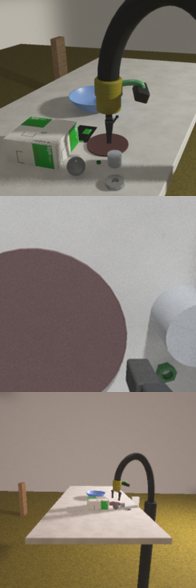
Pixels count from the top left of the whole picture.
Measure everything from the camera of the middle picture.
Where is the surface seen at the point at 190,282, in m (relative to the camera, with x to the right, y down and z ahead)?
(0.048, -0.006, 0.144)

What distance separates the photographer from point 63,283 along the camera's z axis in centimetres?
13.4

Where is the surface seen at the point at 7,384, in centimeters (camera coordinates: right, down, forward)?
(-5.5, 5.5, 15.2)

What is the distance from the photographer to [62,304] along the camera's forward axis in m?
0.138

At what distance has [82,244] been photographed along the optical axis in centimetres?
13.2

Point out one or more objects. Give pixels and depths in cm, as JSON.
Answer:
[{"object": "coaster", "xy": [35, 330], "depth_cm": 14.2}, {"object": "nut", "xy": [168, 375], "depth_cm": 16.0}, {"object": "cap", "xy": [194, 326], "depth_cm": 12.3}]

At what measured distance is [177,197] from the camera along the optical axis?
12.9cm

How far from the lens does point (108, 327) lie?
14.5 cm

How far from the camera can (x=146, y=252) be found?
5.39 inches

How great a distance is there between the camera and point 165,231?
13.4 cm

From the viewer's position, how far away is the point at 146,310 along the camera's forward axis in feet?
0.485
